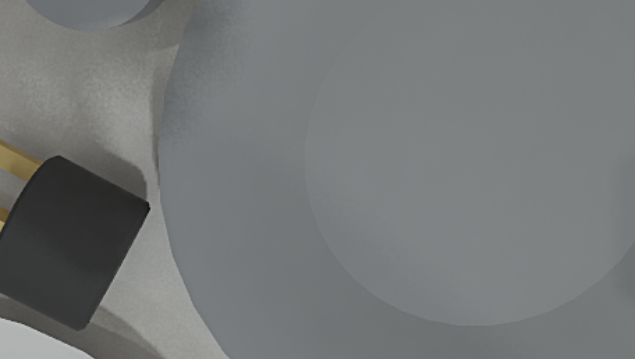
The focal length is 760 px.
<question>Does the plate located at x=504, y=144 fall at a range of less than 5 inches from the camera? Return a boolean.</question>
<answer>False</answer>
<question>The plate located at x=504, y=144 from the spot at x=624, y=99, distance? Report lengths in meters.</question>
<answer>0.04 meters.</answer>
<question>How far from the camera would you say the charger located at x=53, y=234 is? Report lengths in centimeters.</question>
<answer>20 centimeters.</answer>
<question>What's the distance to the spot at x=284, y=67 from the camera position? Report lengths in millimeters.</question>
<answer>214 millimeters.</answer>
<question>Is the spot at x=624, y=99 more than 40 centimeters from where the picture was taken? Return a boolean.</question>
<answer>False</answer>
